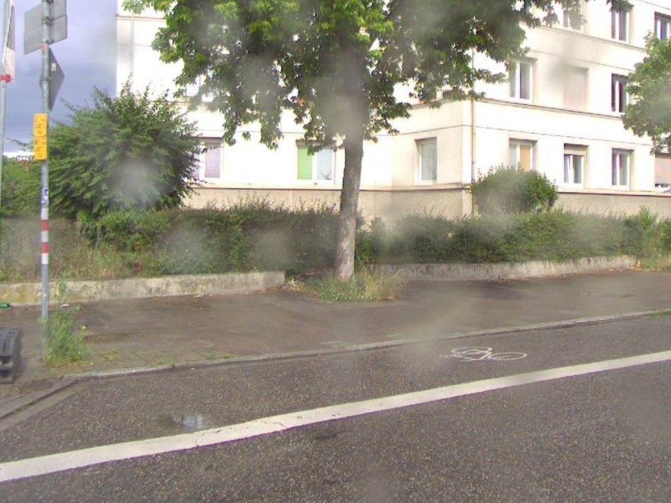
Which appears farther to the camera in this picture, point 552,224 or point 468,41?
point 552,224

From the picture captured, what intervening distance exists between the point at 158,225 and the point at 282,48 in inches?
134

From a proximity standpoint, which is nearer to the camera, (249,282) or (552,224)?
(249,282)

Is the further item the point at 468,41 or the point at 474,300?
the point at 474,300

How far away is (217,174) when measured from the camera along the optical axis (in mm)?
25910

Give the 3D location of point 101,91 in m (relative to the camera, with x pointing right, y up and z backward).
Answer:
(-4.87, 3.19, -13.75)

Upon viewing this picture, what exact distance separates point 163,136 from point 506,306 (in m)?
7.92

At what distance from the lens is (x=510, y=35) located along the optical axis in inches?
374

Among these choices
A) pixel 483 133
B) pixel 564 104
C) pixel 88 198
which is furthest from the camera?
pixel 564 104

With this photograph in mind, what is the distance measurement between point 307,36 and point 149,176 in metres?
6.27

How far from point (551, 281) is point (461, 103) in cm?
1162

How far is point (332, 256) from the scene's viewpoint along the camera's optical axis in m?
11.6

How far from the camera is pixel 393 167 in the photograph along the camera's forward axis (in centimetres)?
2716

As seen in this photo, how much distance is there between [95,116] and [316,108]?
15.6 feet

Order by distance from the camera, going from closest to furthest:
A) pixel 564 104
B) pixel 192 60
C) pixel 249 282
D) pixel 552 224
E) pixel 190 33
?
pixel 192 60 → pixel 190 33 → pixel 249 282 → pixel 552 224 → pixel 564 104

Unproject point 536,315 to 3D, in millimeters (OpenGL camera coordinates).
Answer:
(2735, -826, -9707)

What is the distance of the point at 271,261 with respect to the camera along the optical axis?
1167cm

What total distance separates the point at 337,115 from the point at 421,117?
46.3 feet

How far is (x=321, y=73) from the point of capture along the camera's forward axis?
1202 cm

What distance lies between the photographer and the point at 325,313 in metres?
9.53

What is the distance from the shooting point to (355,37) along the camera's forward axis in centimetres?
881

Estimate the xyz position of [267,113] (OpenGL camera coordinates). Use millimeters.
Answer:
(-1058, 2050, -10421)

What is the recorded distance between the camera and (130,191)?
14.1 meters
